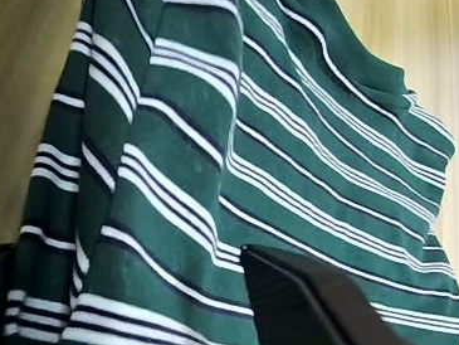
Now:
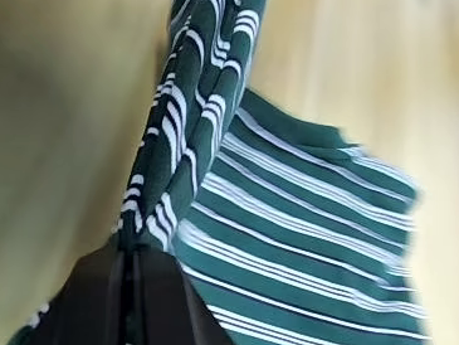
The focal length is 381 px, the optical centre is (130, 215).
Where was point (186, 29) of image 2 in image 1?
moved
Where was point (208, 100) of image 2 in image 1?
moved
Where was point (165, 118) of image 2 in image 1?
moved
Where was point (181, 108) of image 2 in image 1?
moved
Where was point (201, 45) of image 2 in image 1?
moved
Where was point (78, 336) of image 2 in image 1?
on the gripper
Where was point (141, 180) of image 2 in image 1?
moved
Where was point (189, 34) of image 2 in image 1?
moved
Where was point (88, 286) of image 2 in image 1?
on the gripper
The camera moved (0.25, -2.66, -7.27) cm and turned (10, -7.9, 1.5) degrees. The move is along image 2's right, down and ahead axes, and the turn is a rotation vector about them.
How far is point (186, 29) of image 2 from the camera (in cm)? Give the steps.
Match in image 1: it moved, so can't triangulate
Depth: about 12.7 cm
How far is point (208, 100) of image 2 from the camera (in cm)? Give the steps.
Match in image 1: it moved, so can't triangulate
Depth: about 13.0 cm
